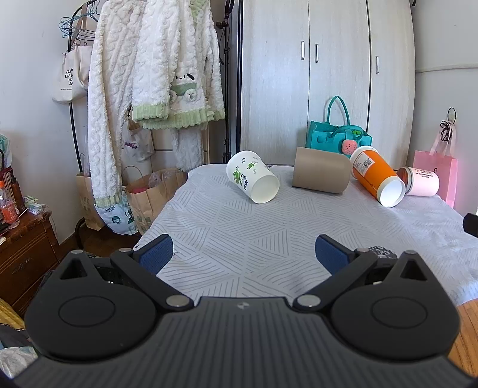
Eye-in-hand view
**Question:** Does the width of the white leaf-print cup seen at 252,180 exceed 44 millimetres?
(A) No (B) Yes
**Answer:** (B) Yes

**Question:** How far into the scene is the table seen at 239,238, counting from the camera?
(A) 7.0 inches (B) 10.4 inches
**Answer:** (B) 10.4 inches

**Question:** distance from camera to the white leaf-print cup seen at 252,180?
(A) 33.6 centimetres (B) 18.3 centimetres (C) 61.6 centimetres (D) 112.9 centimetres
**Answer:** (A) 33.6 centimetres

